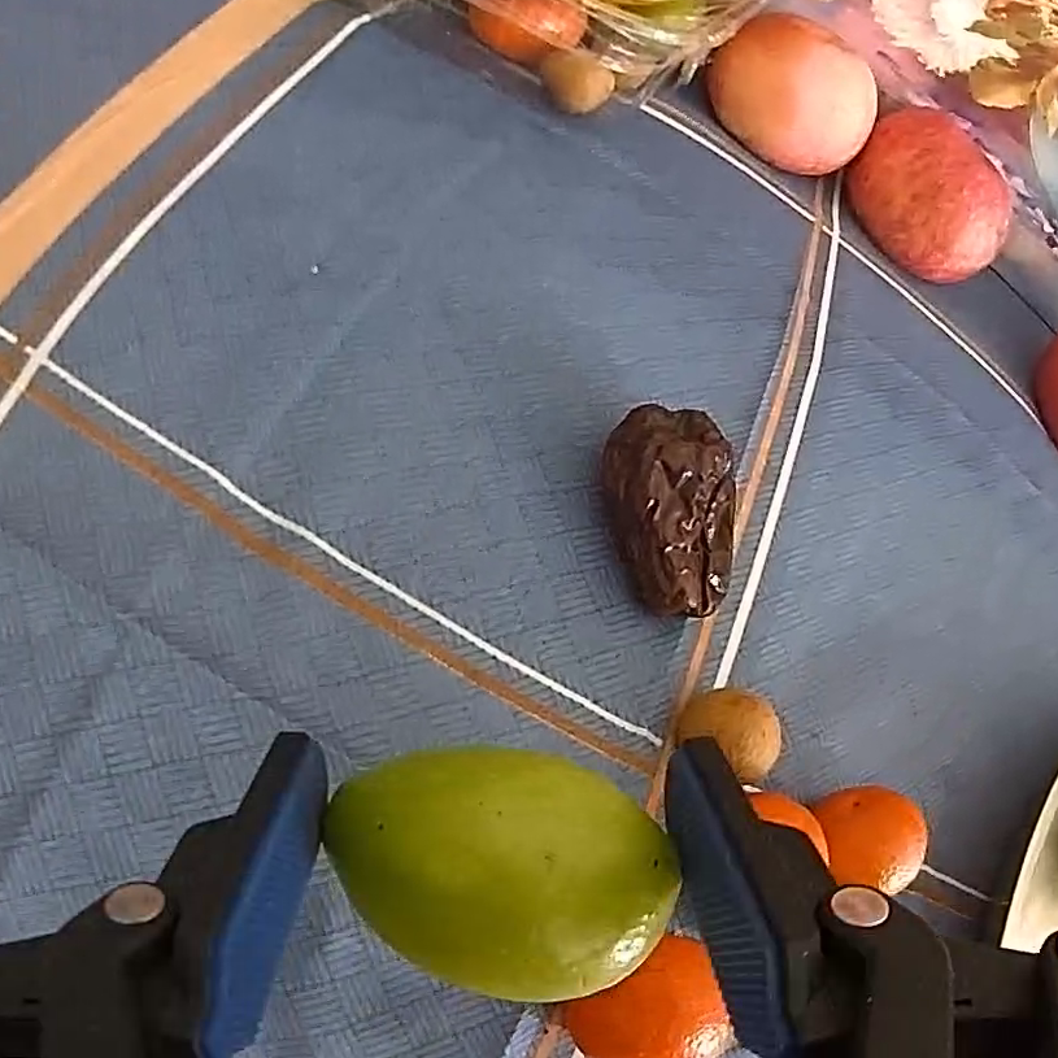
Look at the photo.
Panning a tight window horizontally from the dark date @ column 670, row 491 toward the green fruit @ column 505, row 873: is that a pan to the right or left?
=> Left
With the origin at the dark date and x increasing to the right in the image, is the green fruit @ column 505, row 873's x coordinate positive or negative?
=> Negative
